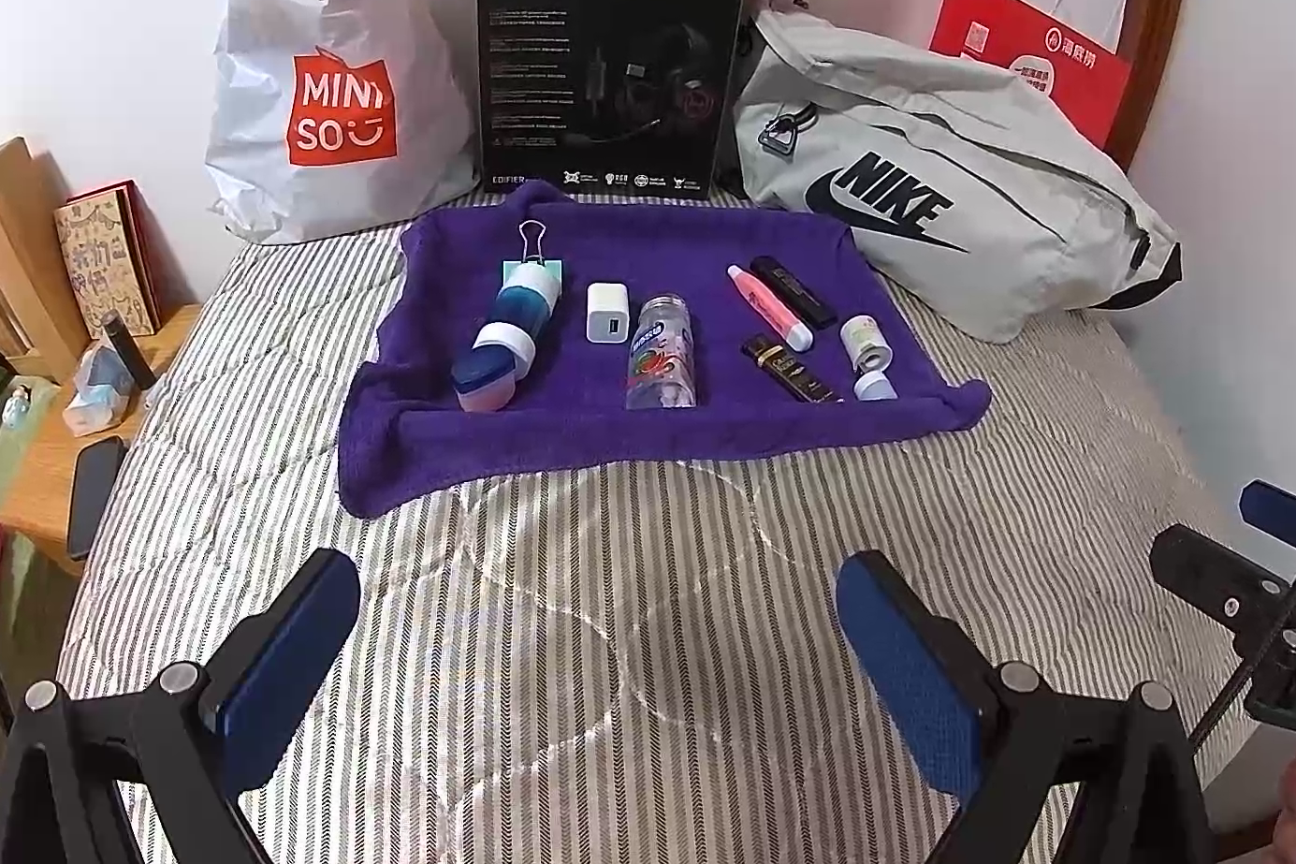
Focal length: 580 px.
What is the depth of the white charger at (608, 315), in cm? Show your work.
Actual span ~ 4.0 cm
Opposite edges: (607, 344), (610, 282)
Apparent span = sqrt((610 - 607)**2 + (344 - 282)**2) = 62 px
Depth = focal length * actual span / apparent span = 580 * 4.0 / 62 = 37.4 cm
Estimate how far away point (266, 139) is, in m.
0.362
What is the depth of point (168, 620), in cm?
22.6
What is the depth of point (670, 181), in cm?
50.2
